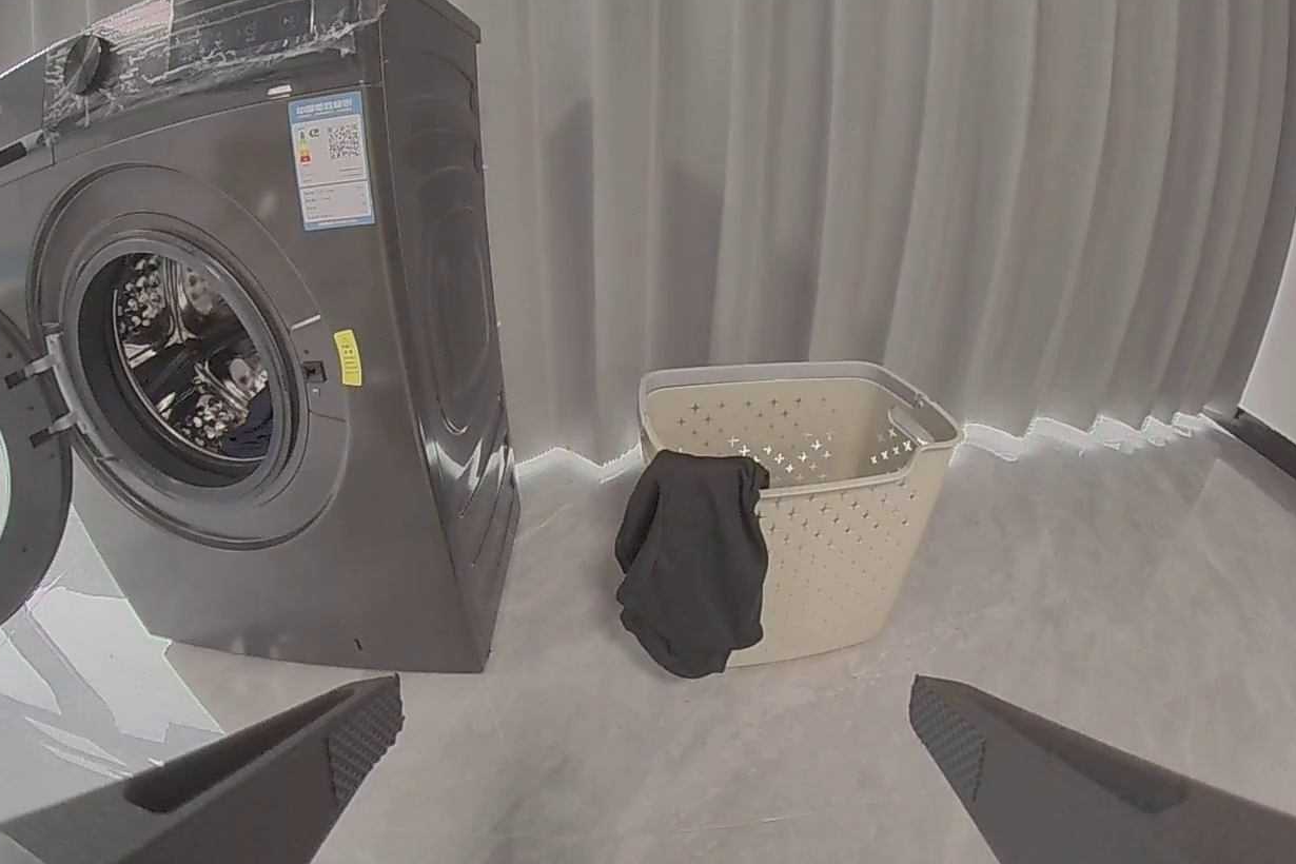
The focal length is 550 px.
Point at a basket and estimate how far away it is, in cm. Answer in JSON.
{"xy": [855, 451], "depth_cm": 83.9}
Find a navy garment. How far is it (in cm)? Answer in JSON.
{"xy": [692, 552], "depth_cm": 54.9}
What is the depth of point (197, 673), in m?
0.64
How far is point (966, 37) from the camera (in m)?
0.83
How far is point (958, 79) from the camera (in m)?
0.85
